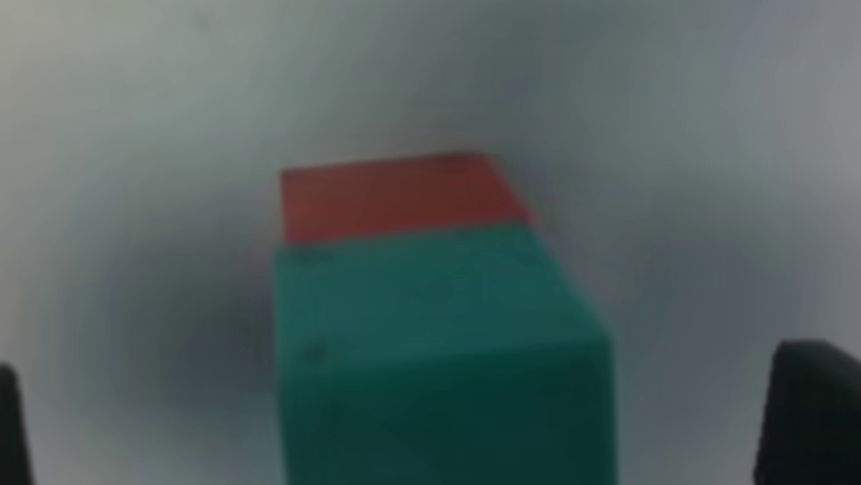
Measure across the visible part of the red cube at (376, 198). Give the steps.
True span: about 4.0 cm
Opposite edges: (282, 208), (509, 186)
Apparent span = sqrt((509 - 282)^2 + (208 - 186)^2) = 228 px
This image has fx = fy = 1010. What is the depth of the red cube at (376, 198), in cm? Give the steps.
Distance from the camera = focal length * true span / apparent span = 1010 * 4.0 / 228 = 17.7 cm
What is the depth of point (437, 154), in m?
0.197
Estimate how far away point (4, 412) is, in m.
0.113
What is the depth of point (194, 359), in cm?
20.0
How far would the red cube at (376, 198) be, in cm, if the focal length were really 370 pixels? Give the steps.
Distance from the camera = focal length * true span / apparent span = 370 * 4.0 / 228 = 6.5 cm
